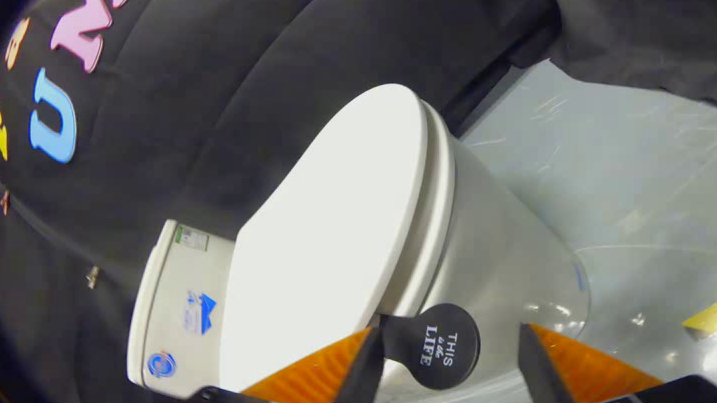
Measure how far the yellow marker @ x=707, y=319 and the glossy grey floor @ x=683, y=205 are from each other. Use cm. Use a full sentence.
Taking depth into account, the yellow marker @ x=707, y=319 and the glossy grey floor @ x=683, y=205 are 22.5cm apart.
how far between pixel x=594, y=115 and pixel x=630, y=320
Use cm. Use a full sentence.
Pixel x=630, y=320 lies at a distance from pixel x=594, y=115 of about 48.8cm.
the glossy grey floor @ x=683, y=205 vs the yellow marker @ x=707, y=319, which is further away
Use a full sentence.
From the camera's viewpoint, the farther of the glossy grey floor @ x=683, y=205 and the yellow marker @ x=707, y=319 is the glossy grey floor.
